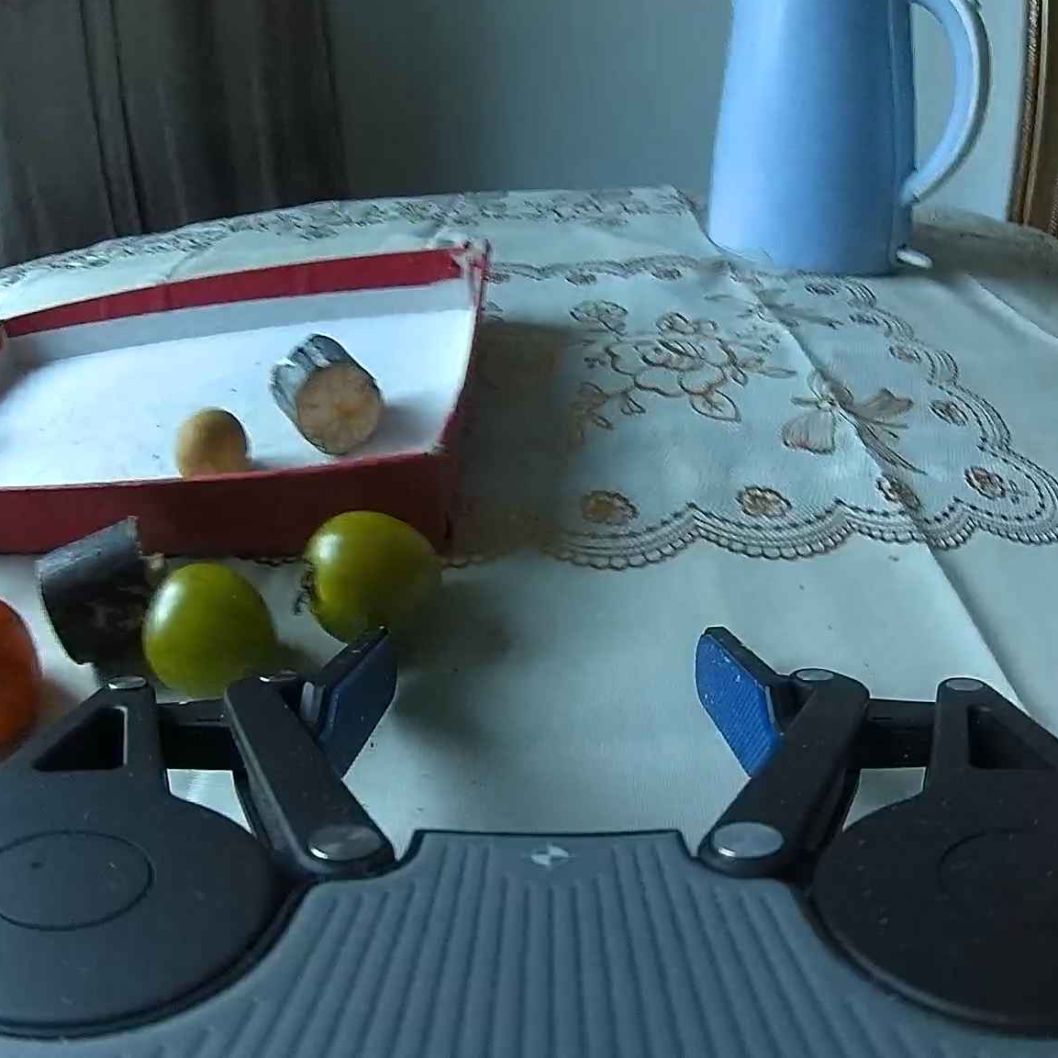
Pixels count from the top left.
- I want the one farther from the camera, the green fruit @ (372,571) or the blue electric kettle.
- The blue electric kettle
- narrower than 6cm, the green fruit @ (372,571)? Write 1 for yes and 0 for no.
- 1
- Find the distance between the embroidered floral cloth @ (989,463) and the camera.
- 24cm
